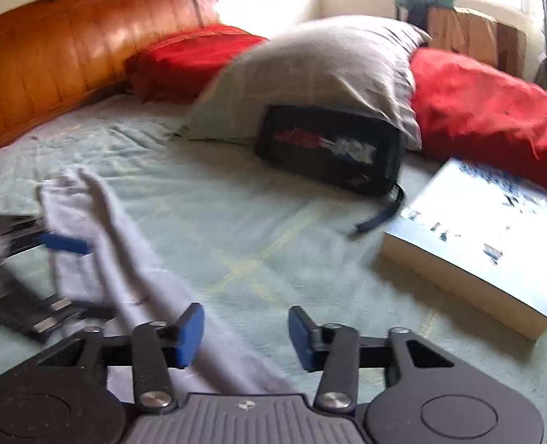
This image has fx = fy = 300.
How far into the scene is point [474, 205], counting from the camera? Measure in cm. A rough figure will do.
The distance from the camera to point [474, 205] is 30 cm.
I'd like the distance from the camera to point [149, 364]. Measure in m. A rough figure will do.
The camera sees point [149, 364] at a depth of 0.07 m.
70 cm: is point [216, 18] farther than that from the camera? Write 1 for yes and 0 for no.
1
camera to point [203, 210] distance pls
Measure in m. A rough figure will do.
The z-distance from the camera to point [203, 210] is 0.35 m.
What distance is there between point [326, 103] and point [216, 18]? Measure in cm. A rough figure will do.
Measured point to point, point [326, 103] and point [216, 18] are 135 cm apart.
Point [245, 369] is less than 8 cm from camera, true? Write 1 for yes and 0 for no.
0
